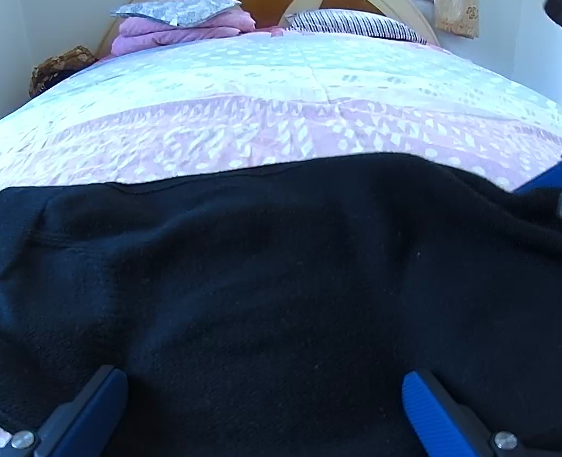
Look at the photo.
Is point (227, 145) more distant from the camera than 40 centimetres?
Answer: No.
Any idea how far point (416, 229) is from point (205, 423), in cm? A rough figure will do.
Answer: Around 11 centimetres, point to point.
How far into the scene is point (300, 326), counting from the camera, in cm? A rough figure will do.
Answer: About 11 centimetres.
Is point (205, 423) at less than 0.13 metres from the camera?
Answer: Yes.
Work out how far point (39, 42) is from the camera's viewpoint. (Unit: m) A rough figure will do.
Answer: 1.29 metres from the camera.
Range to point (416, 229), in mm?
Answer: Approximately 138 millimetres.
